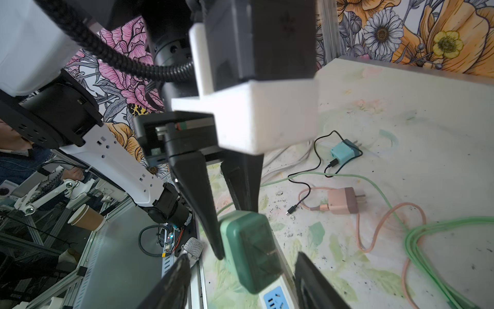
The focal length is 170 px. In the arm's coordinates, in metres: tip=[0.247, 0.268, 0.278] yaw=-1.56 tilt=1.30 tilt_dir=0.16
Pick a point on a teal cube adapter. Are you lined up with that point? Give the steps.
Teal cube adapter: pixel (251, 251)
Spot straight below the gripper: (248, 268)
Offset right in the image ≈ 0.003 m
Offset up in the image ≈ 0.007 m
Image right, in the arm's axes = (cos(yaw), sin(yaw)) = (cos(-1.56), sin(-1.56)) = (0.011, -1.000)
Image up, in the arm's axes = (-sin(yaw), cos(yaw)) = (1.000, 0.011)
Move = offset right × image right + offset up × image up = 0.003 × (0.011, -1.000) + 0.007 × (1.000, 0.011) = (0.007, -0.003) m
Goal = tip + move = (0.247, 0.268) + (0.007, -0.003) = (0.254, 0.265) m
Distance to move = √(0.007² + (-0.003)²) = 0.008 m
Lined up (within 0.02 m)? 0.008 < 0.02, so yes
